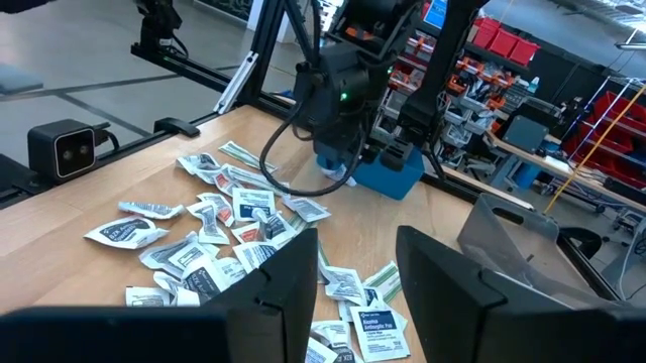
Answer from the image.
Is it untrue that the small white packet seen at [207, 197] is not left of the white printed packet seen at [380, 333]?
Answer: yes
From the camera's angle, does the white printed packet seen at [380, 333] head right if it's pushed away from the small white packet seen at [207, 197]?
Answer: yes
